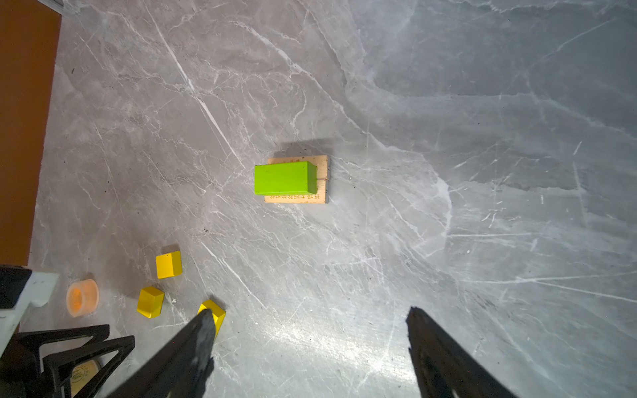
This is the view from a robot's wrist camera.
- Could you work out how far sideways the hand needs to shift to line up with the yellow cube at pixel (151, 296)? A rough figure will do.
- Left 0.22 meters
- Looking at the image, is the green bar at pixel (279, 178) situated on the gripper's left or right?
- Left
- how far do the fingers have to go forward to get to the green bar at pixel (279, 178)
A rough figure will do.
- 0.15 meters
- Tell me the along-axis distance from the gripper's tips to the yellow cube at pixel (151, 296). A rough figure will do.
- 0.16 meters
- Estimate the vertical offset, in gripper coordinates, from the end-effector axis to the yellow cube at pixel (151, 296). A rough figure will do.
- Down 0.17 meters
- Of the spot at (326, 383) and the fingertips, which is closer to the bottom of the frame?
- The spot at (326, 383)
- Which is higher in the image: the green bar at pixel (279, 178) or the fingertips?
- The green bar at pixel (279, 178)
